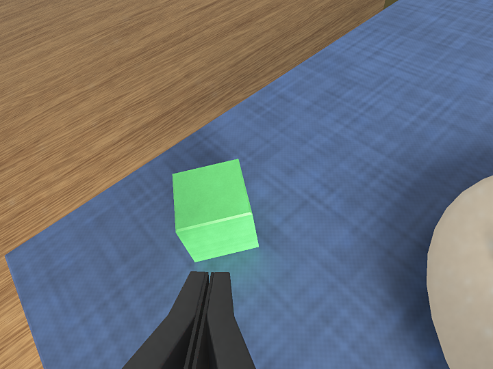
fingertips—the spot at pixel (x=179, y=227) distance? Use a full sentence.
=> The distance from the fingertips to the spot at pixel (x=179, y=227) is 57 mm.
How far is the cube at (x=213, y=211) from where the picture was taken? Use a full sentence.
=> The distance from the camera to the cube at (x=213, y=211) is 138 mm.
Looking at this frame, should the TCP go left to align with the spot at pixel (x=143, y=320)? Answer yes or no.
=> yes
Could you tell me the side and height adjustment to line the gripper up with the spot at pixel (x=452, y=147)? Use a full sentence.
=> You point straight at the spot at pixel (x=452, y=147) after moving 138 mm to the right and 15 mm up.
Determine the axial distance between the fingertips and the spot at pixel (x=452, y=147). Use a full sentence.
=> To be level with the spot at pixel (x=452, y=147), the gripper must still advance 119 mm.
